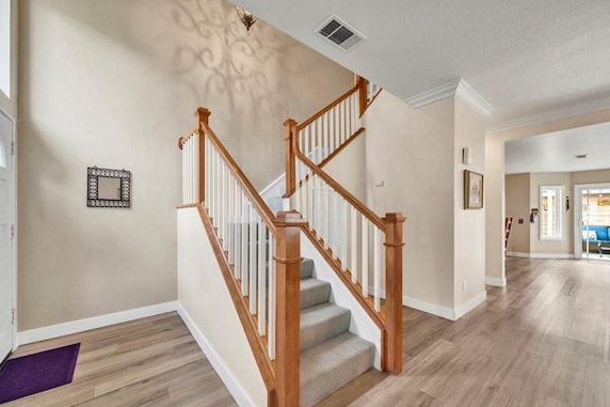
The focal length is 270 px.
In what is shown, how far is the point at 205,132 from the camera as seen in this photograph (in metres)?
2.69

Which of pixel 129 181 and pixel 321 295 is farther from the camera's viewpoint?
pixel 129 181

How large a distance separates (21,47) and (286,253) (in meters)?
3.39

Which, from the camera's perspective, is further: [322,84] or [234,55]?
[322,84]

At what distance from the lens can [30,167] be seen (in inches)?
103

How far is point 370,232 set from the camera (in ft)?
11.8

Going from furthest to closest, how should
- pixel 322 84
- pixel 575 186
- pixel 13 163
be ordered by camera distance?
pixel 575 186
pixel 322 84
pixel 13 163

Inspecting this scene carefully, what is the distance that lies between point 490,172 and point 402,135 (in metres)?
2.20

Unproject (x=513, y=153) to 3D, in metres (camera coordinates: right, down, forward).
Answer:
(4.27, -1.01, 5.61)

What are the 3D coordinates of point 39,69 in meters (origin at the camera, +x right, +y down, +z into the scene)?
(-2.62, -1.31, 2.72)

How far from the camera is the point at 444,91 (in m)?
3.12

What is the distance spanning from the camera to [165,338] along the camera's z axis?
2638mm

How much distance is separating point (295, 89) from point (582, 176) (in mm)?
8311

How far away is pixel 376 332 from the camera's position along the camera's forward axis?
2141 millimetres

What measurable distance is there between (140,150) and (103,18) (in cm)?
145

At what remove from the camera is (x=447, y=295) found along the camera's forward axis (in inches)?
123

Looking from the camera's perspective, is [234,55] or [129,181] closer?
[129,181]

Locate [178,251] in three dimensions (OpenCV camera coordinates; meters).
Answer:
(-1.57, 0.60, 3.33)

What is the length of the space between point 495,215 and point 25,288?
20.6 ft

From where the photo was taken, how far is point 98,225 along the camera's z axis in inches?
115

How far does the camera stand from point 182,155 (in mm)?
3412

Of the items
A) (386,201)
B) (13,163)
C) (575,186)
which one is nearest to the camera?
(13,163)

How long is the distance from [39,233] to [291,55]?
429 centimetres
